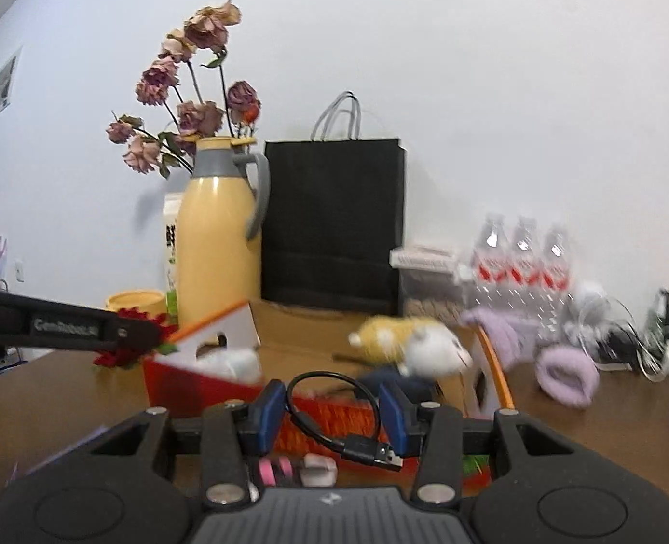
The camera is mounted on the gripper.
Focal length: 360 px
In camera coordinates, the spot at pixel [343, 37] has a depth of 0.643 m.
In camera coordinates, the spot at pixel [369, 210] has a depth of 0.574 m.
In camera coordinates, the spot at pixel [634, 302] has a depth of 0.540 m.
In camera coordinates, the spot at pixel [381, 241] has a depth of 0.571 m.
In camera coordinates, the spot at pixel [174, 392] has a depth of 0.292 m.
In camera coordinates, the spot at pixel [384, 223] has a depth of 0.564 m.
